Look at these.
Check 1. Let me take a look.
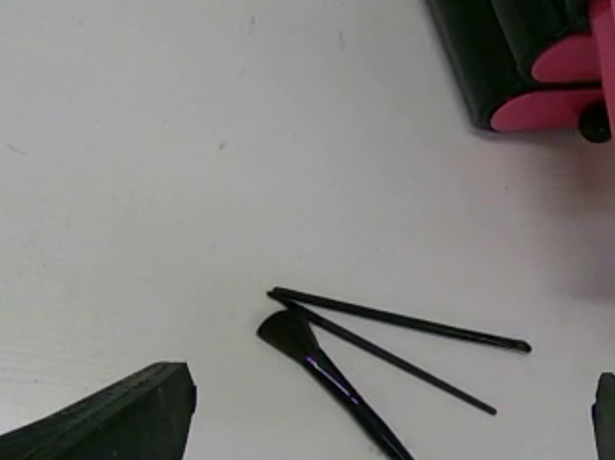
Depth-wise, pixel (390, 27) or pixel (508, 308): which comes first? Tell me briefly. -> Pixel (508, 308), by the look of it.
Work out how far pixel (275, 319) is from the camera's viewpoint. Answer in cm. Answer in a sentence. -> The depth is 44.2 cm.
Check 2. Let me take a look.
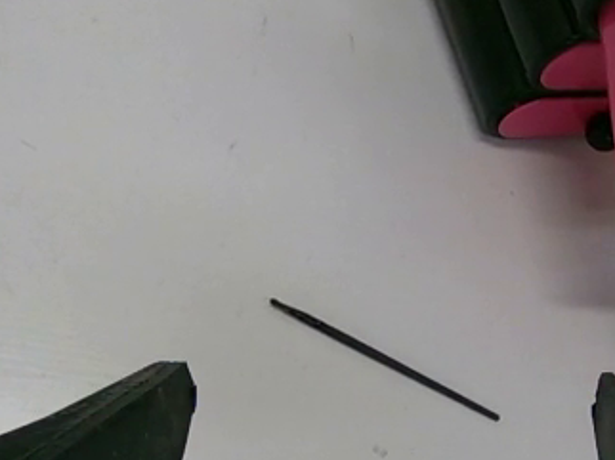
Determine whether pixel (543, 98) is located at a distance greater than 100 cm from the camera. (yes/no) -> no
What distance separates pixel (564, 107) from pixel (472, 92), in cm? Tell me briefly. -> About 6.9 cm apart.
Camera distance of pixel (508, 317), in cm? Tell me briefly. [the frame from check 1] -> Estimated at 49.2 cm.
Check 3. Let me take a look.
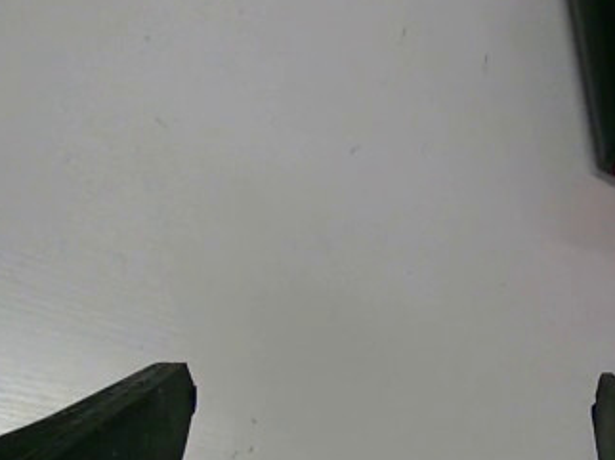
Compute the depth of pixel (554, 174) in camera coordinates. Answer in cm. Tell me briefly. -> Approximately 51.9 cm.
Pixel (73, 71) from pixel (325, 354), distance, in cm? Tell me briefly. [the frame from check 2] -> Straight line: 22.7 cm.
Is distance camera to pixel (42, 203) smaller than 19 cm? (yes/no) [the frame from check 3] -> no
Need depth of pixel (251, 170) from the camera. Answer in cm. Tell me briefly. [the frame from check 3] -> Maybe 46.4 cm.
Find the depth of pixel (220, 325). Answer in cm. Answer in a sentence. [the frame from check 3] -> I'd say 42.3 cm.
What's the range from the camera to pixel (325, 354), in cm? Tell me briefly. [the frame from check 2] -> Approximately 44.6 cm.
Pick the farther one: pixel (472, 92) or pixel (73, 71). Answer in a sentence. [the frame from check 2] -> Pixel (472, 92) lies farther out.
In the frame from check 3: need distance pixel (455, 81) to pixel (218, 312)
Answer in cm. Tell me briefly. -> About 23.7 cm.
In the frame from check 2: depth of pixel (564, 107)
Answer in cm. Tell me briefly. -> 52.7 cm or so.
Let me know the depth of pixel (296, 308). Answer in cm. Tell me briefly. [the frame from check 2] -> Close to 45.4 cm.
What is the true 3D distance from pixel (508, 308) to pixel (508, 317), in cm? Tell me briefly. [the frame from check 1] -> Somewhere around 0.7 cm.
